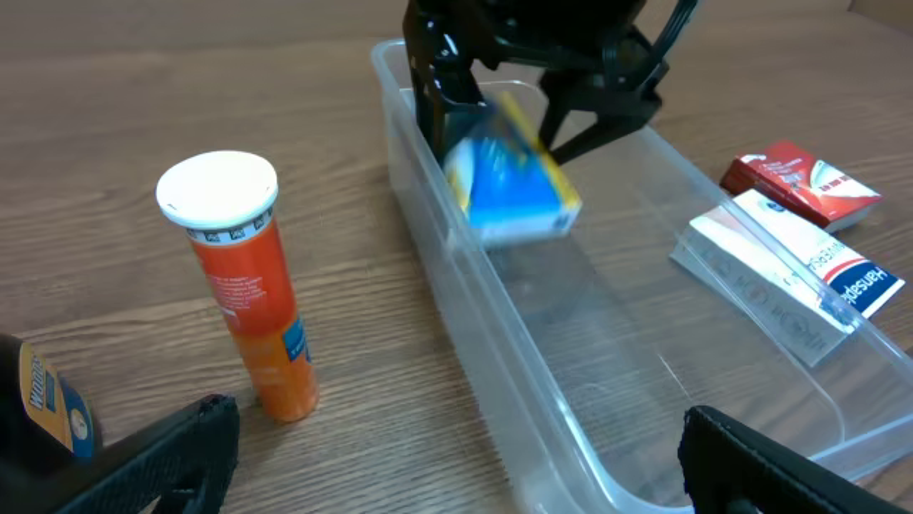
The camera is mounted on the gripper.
**Swinging the camera left or right would put the red box near x=793, y=177 closer to the centre of view. Which is it?**
right

**Pushed sideways the short way to the frame's border, which border does the container near x=601, y=343 hit, left or right?**
right

**Suppose the lens faces north horizontally: is the red box near x=793, y=177 more to the east or west of the image centre?**
east

